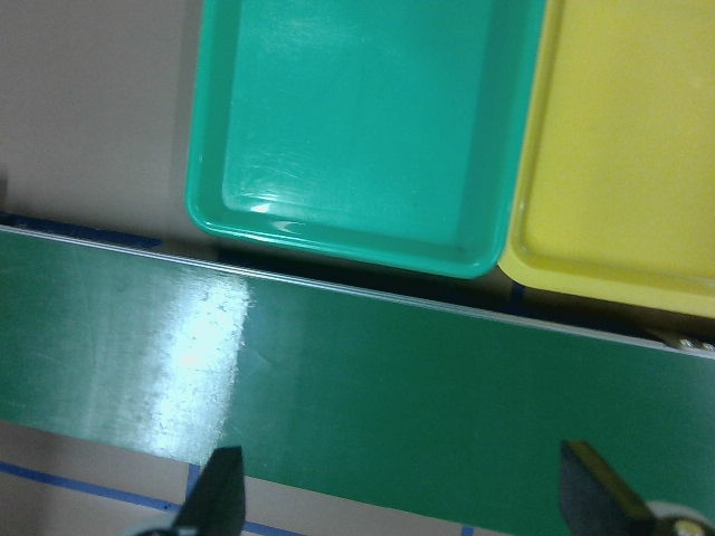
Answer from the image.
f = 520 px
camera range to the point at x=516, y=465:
34.6 centimeters
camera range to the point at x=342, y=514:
44.1 centimeters
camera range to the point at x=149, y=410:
37.8 centimeters
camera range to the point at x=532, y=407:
34.0 centimeters
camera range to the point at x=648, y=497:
33.6 centimeters
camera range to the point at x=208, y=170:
39.3 centimeters
